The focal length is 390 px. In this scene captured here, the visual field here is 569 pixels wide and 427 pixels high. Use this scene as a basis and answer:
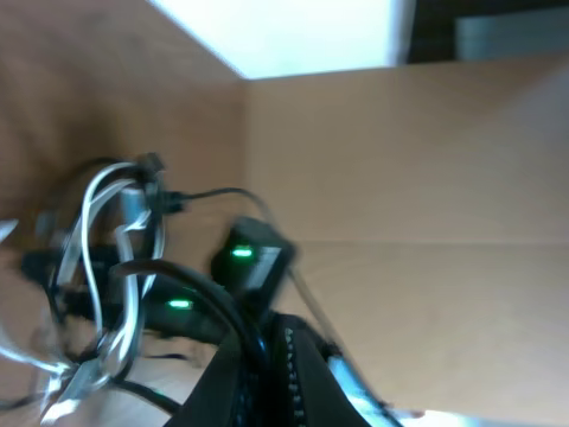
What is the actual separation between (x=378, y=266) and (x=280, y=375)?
0.883 m

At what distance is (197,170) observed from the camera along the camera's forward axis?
728mm

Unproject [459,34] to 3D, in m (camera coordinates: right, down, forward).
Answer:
(0.389, -0.397, 0.866)

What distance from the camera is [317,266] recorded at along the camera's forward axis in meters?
0.961

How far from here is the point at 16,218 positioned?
0.355 meters

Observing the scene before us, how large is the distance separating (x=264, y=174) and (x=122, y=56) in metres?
0.513

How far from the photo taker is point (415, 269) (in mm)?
909

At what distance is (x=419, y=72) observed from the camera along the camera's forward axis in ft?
2.925

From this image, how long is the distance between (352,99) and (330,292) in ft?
1.550

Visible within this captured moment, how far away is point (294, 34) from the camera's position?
72.7 cm

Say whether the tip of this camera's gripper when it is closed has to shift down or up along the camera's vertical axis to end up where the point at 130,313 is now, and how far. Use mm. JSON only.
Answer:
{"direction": "down", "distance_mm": 50}

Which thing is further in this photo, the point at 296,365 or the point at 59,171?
the point at 59,171

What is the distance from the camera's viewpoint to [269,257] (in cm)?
33.0

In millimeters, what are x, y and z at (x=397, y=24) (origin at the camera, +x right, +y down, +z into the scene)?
(205, -344, 705)

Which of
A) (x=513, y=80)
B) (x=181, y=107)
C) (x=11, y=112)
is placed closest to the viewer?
(x=11, y=112)

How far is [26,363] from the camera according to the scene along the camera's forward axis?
36.6 centimetres

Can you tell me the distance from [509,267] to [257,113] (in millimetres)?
689

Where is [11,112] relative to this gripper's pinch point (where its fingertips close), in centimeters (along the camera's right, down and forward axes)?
(-25.4, -13.0, 25.7)

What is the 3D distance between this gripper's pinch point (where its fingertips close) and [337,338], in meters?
0.916

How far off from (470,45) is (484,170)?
278 millimetres

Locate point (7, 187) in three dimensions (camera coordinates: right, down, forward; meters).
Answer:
(-0.258, -0.024, 0.347)

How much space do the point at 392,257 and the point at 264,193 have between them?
349 mm

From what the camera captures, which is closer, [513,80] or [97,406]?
[97,406]

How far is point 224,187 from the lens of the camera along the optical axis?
859 mm

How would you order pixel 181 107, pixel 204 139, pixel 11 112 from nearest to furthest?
pixel 11 112, pixel 181 107, pixel 204 139

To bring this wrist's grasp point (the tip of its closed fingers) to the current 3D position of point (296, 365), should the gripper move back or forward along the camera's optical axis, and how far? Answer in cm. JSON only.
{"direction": "back", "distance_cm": 2.1}

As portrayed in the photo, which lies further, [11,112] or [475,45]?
[475,45]
